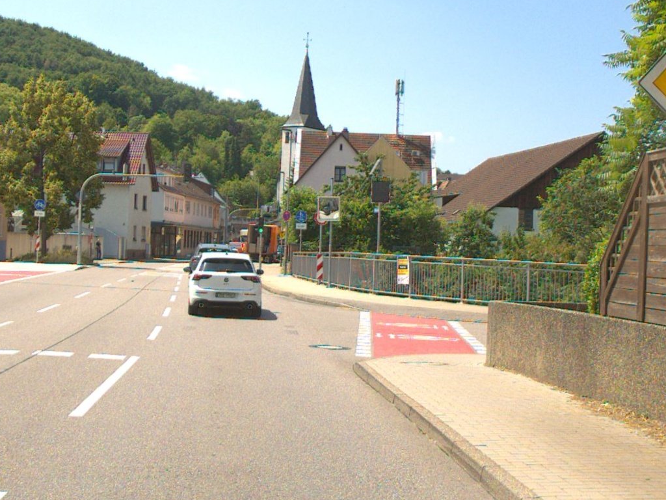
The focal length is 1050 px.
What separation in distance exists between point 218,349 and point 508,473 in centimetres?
1015

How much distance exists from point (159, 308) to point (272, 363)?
1148 cm

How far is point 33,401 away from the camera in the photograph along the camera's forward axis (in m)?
10.1

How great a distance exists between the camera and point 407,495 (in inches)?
271

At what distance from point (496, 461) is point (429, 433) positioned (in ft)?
6.35

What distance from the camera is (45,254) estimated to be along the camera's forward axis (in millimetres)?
64651

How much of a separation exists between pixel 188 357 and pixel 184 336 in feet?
12.9

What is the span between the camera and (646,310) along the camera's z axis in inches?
388

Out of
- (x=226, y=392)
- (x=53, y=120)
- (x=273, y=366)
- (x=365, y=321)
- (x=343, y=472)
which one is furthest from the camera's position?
(x=53, y=120)

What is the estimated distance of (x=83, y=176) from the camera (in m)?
64.4

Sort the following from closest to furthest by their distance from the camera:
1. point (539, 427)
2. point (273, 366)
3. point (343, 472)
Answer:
1. point (343, 472)
2. point (539, 427)
3. point (273, 366)

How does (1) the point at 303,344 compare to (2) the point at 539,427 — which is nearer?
(2) the point at 539,427

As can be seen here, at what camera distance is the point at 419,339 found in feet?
68.9

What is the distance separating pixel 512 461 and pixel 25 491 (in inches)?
131

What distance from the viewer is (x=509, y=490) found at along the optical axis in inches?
273

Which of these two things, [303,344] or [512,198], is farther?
[512,198]

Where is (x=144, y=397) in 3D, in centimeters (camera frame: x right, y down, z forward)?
(-198, 147, 1091)

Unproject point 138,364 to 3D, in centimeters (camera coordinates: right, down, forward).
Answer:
(-259, 146, 1387)

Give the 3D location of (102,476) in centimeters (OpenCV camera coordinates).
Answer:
(-155, 145, 699)

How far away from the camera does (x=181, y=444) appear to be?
8300mm

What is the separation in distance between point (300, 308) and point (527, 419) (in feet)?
62.8

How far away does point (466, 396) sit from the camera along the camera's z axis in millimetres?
10939

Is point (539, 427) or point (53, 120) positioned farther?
point (53, 120)
